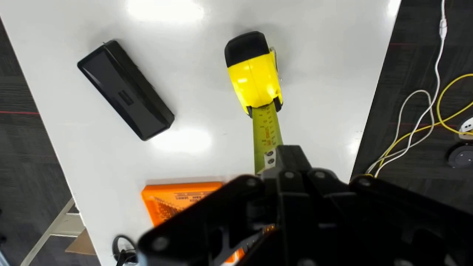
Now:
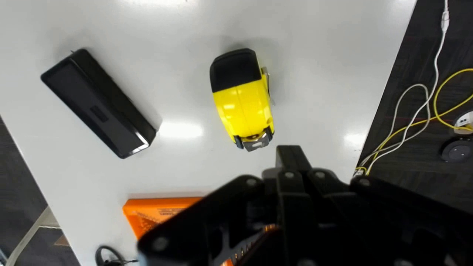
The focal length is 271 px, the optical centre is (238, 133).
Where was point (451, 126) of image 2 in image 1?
[456, 131]
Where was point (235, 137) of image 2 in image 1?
[247, 108]
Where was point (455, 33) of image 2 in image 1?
[454, 40]
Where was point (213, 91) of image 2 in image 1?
[228, 66]
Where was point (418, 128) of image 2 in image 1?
[423, 133]
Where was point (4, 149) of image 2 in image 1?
[18, 161]
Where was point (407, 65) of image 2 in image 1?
[408, 72]
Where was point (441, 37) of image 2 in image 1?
[440, 43]
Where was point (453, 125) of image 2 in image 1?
[458, 131]
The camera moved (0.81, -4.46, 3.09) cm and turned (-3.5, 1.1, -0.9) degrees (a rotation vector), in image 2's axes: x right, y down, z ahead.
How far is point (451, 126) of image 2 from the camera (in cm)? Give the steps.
Match in image 1: (456, 131)
Lens distortion: small
Without the rotation = (456, 131) rotated by (3.5, -1.1, 0.9) degrees = (448, 118)
Disparity in y = 118 - 126 = -8 px, too small to triangulate
Estimated depth ≈ 147.3 cm
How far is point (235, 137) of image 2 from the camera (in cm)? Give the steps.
Match in image 1: (247, 108)
Lens distortion: small
Without the rotation = (247, 108) rotated by (3.5, -1.1, 0.9) degrees = (242, 91)
Disparity in y = 91 - 137 = -46 px
Pixels from centre = 91 - 133 = -42 px
Depth = (focal length * move down - pixels from centre * move ahead) / disparity = (271 * (-4.46) - (-42) * 3.09) / (-46) = (-1208.66 - (-129.78)) / (-46) = -1078.88 / (-46) = 23.5 cm
